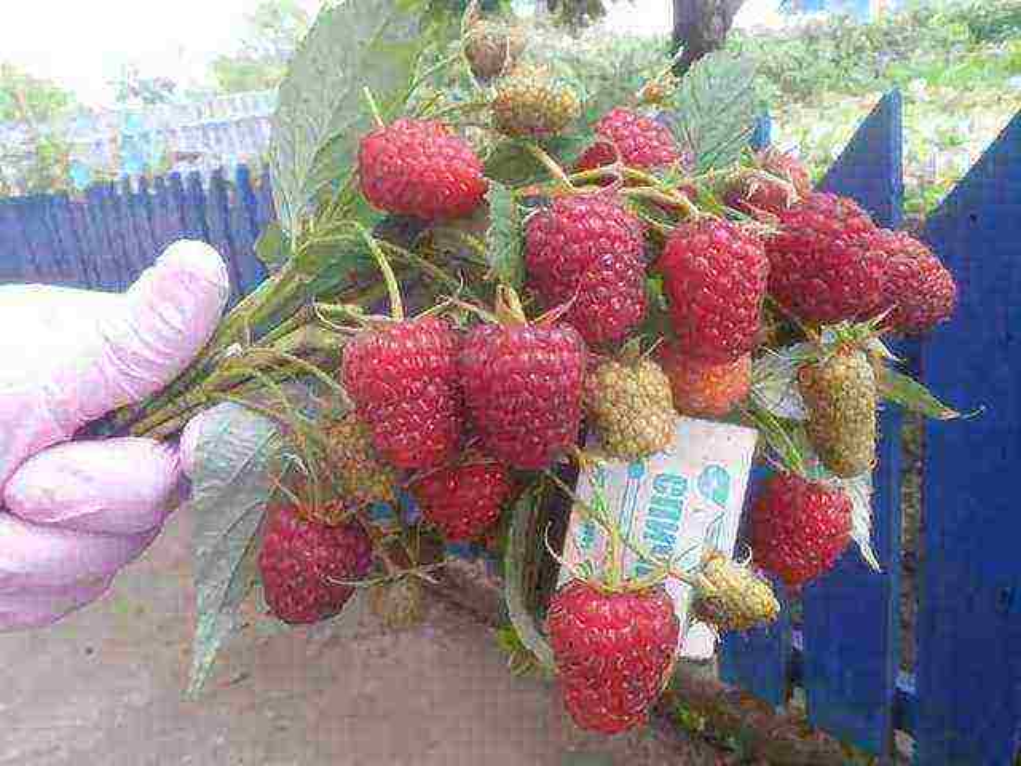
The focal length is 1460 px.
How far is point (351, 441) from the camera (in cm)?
33.2
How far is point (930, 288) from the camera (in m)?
0.342
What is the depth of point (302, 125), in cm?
38.8
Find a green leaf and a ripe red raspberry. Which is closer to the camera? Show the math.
Green leaf: pixel (227, 522), depth: about 36.5 cm
Ripe red raspberry: pixel (611, 653), depth: about 31.0 cm
Comparison: 31.0 < 36.5
Closer: ripe red raspberry
